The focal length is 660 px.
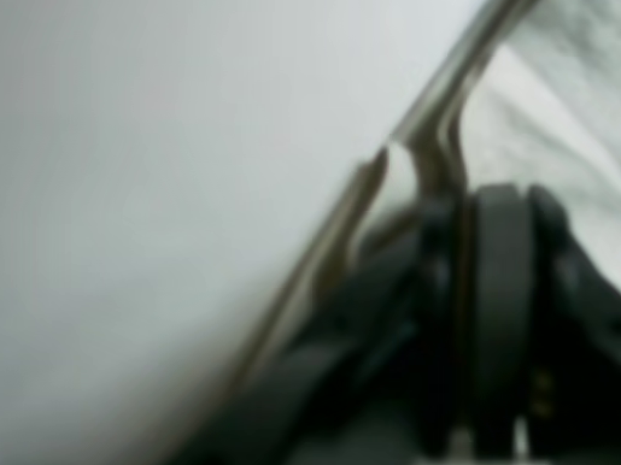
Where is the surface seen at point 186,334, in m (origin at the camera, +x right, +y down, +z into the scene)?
(-0.021, 0.019, 0.128)

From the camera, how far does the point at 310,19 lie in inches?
4.90

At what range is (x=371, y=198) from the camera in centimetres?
12.4

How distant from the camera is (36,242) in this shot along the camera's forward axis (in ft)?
0.423

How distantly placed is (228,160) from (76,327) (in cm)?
4.0

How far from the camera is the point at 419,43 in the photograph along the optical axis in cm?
12.3

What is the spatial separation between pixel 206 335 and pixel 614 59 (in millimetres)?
92

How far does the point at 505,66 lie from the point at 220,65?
0.051 meters

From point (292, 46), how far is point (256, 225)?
33 mm

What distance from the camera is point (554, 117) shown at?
0.117 m

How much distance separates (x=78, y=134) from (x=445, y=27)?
6.7 cm

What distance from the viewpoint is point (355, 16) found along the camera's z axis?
0.124m

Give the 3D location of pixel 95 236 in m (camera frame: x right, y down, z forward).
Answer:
(-0.036, 0.001, 0.128)

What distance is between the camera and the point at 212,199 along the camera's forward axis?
12.7 cm

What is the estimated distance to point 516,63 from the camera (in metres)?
0.118

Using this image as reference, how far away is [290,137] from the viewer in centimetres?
12.6

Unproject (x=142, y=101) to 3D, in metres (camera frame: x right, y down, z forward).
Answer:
(-0.028, -0.023, 0.127)

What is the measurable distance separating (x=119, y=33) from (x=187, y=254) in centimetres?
4.0
